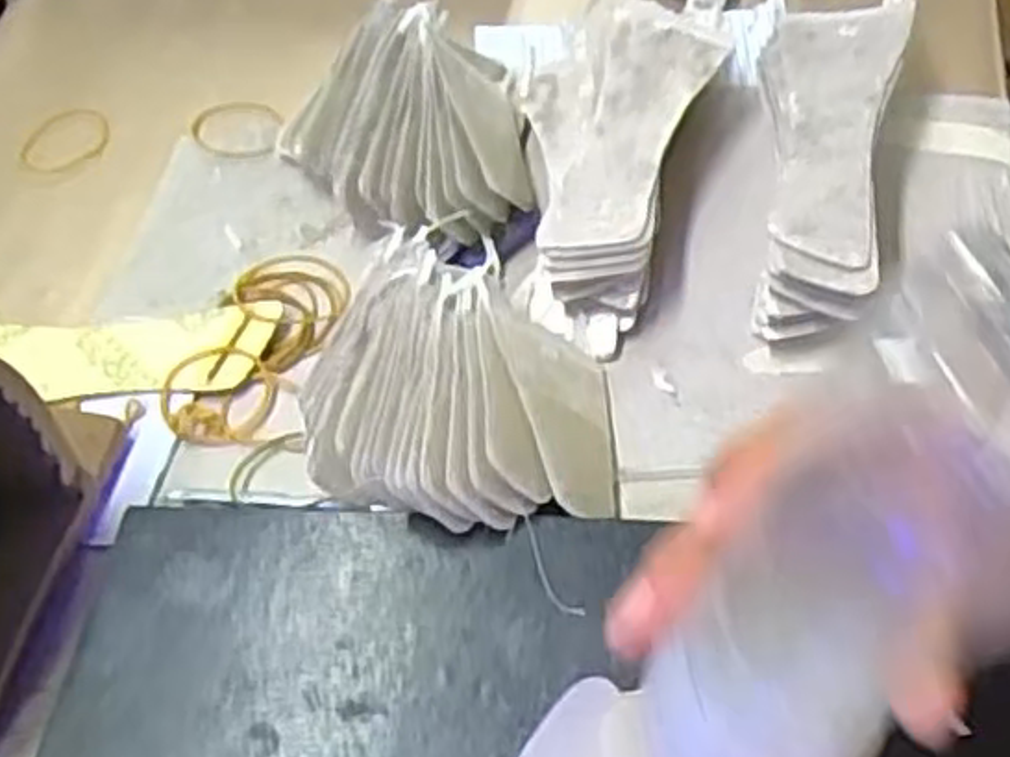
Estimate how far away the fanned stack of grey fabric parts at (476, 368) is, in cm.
43.8
